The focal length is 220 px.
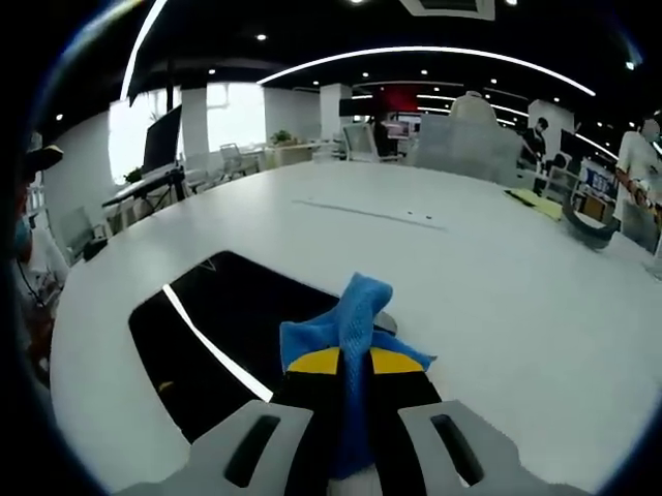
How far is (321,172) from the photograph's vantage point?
0.731 m

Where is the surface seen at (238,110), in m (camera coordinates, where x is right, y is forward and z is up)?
(-2.536, 3.918, 3.436)

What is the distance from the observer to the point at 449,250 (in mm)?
248

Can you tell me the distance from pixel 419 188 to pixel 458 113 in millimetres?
1511

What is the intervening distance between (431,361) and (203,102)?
5519 mm

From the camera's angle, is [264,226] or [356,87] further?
[356,87]

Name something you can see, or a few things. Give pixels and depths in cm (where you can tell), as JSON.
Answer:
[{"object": "cleaning cloth", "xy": [347, 320], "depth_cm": 11.7}, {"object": "window", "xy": [233, 114]}, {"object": "mirror", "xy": [222, 331]}]

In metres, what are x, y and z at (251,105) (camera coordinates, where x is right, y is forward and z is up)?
(-2.313, 4.159, 3.692)

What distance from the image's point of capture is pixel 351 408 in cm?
7.6

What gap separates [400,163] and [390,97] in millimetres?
1083

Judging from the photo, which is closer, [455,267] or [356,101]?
[455,267]

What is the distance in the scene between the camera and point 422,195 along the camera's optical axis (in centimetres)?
45.9

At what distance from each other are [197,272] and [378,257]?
0.689 ft

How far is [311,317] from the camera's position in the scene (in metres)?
0.158

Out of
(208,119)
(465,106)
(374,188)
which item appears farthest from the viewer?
(208,119)

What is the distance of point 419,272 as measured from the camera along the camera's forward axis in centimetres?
21.4

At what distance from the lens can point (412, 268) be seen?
0.724 ft

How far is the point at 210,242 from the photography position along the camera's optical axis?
0.938 feet
